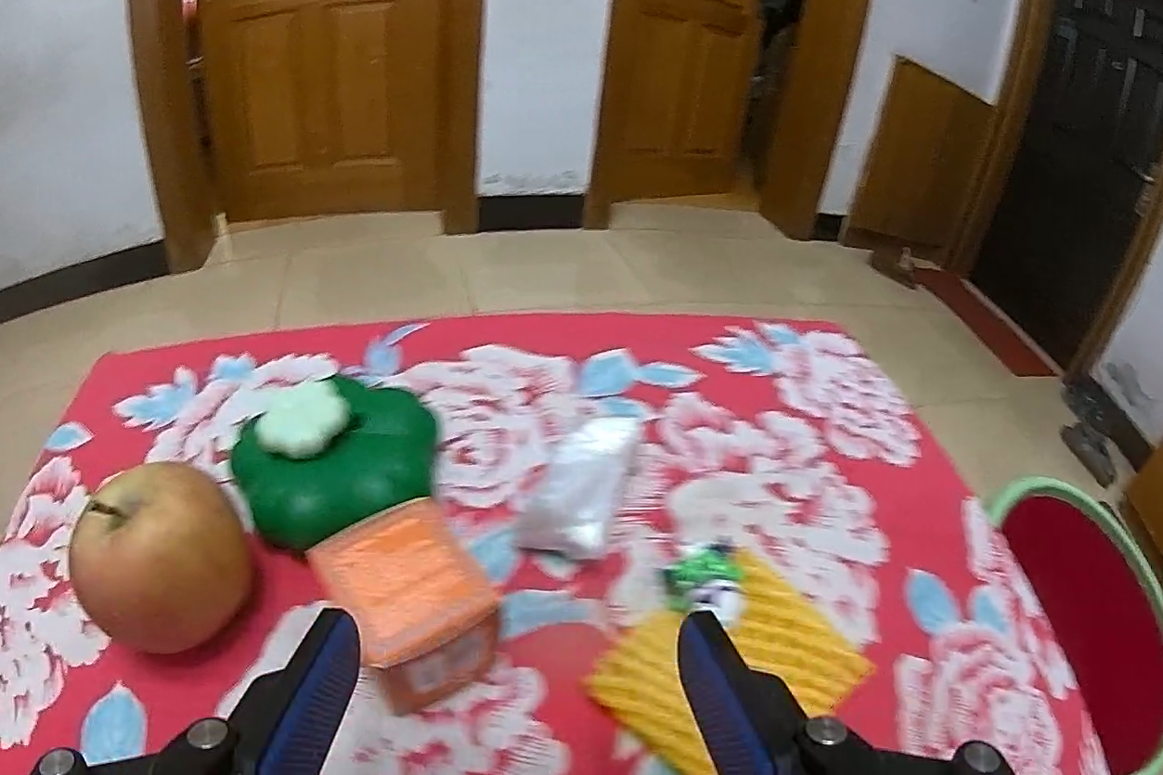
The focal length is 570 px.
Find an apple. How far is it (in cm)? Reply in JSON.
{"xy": [158, 553], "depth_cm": 15.2}
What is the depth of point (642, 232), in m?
1.803
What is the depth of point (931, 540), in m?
0.247
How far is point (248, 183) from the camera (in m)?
1.621
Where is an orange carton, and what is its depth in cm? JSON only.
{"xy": [420, 600], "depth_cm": 16.3}
